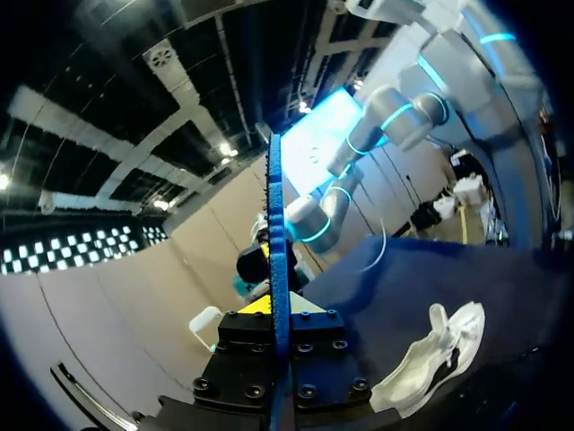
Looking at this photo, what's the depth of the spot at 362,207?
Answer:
Somewhere near 222.5 cm.
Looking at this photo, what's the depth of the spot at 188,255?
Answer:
Somewhere near 257.5 cm.
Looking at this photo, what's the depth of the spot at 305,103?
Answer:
Somewhere near 532.8 cm.
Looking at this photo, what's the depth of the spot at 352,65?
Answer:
Somewhere near 422.4 cm.
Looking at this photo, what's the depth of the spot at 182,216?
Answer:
Somewhere near 625.9 cm.
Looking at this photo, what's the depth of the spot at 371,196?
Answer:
Somewhere near 221.9 cm.
